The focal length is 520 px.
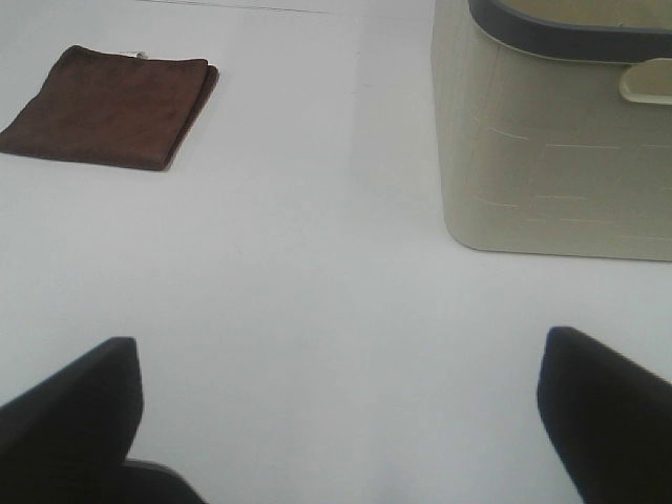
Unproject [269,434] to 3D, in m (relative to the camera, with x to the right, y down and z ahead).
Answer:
(-0.044, 0.131, 0.344)

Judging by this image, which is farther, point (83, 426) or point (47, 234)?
point (47, 234)

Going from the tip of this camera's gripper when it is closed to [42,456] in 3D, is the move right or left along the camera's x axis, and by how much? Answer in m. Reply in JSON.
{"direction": "left", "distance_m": 0.046}

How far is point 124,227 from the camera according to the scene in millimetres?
452

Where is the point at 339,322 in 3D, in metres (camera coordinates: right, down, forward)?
(0.003, 0.067, 0.397)

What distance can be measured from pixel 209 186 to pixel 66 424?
1.346ft

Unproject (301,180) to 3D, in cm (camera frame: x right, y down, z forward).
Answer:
(-3.2, -5.1, 49.4)

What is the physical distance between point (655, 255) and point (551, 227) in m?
0.095

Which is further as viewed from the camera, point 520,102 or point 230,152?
point 230,152

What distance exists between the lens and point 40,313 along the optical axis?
1.304ft

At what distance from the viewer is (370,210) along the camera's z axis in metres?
0.471

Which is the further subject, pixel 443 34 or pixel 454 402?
pixel 443 34

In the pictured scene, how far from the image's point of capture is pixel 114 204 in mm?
469

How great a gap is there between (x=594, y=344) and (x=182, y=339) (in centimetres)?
32.9

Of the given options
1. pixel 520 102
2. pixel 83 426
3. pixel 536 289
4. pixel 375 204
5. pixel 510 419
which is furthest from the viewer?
pixel 375 204

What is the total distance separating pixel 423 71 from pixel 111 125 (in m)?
0.345

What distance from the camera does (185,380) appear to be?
1.202 feet

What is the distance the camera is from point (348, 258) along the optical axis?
43.7 centimetres

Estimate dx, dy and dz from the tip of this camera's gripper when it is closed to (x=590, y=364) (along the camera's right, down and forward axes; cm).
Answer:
(4.7, -0.7, -2.1)

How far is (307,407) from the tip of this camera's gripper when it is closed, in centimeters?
25.1

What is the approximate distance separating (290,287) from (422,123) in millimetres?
244

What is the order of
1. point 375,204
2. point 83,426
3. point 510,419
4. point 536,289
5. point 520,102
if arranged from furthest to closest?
point 375,204 > point 536,289 > point 510,419 > point 520,102 > point 83,426

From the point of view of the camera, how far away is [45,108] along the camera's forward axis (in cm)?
54.3

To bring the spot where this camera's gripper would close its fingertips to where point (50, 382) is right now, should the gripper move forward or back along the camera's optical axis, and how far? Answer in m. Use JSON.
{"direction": "back", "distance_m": 0.026}

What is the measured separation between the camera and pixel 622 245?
41.3cm

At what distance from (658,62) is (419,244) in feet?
0.721

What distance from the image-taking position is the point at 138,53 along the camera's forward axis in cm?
61.9
